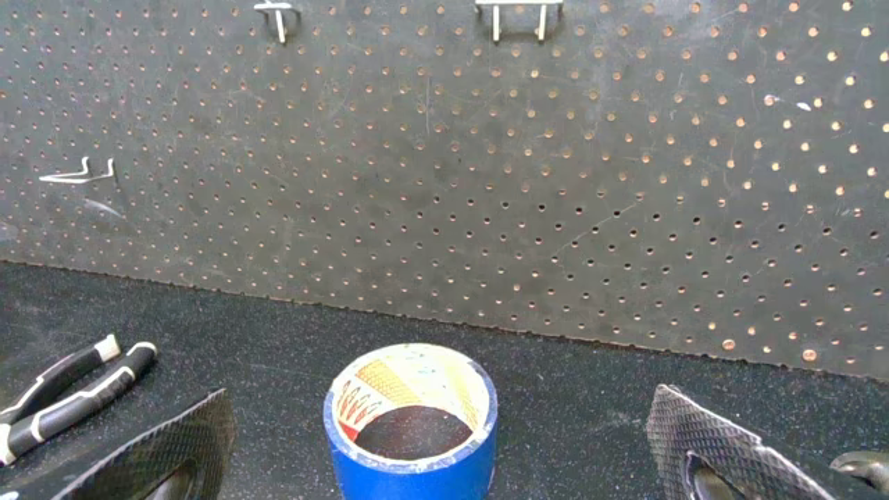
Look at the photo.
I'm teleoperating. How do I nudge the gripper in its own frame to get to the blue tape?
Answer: 0.3 centimeters to the right, 11.6 centimeters down and 6.2 centimeters forward
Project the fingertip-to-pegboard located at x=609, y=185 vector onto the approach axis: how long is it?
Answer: ~22.6 centimeters
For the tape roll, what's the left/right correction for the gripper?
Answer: 2.2 centimeters to the left
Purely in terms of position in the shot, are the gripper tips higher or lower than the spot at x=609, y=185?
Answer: lower
